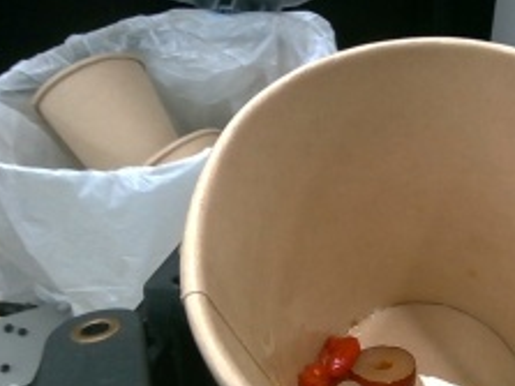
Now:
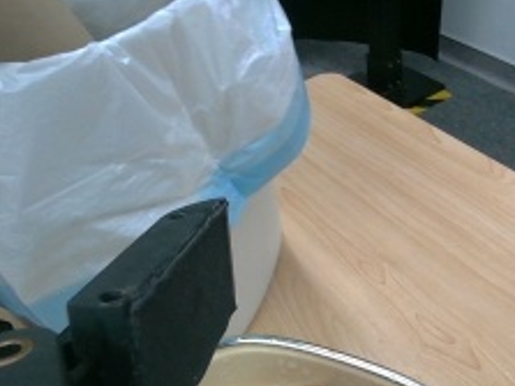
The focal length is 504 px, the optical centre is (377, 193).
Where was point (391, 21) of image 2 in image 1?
hidden
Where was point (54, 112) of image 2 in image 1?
[175, 206]
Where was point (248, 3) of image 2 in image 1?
hidden
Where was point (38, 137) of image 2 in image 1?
[160, 227]
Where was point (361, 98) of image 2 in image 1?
hidden
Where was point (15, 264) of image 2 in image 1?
hidden
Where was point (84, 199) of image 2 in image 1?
hidden
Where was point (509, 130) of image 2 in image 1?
out of view
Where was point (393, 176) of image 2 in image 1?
hidden
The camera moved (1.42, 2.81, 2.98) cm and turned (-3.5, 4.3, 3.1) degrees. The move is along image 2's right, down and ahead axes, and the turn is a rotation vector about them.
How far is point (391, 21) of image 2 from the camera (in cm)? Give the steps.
In image 1: hidden, so can't triangulate
Depth ≈ 160.2 cm
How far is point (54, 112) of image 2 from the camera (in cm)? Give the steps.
In image 1: (175, 206)
Lens distortion: small
With the camera's turn undone = (175, 206) rotated by (3.5, -4.3, -3.1) degrees = (130, 187)
Shift in x = 130 - 54 = 76 px
Pixels from centre = 130 - 377 = -247 px
Depth = (focal length × move right - pixels from centre × move ahead) / shift = (504 × 1.42 - (-247) × 2.98) / 76 = (715.68 - (-736.06)) / 76 = 1451.74 / 76 = 19.1 cm
